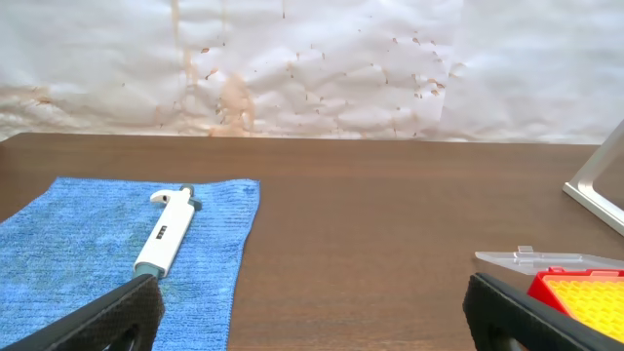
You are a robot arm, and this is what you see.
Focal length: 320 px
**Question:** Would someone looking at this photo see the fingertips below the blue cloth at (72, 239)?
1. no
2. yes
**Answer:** 2.

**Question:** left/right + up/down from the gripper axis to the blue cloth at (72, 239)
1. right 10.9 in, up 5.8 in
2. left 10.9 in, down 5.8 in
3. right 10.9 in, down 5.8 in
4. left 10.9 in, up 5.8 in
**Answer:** 2.

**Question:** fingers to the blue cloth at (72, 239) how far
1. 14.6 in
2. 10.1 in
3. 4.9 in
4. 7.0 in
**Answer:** 1.

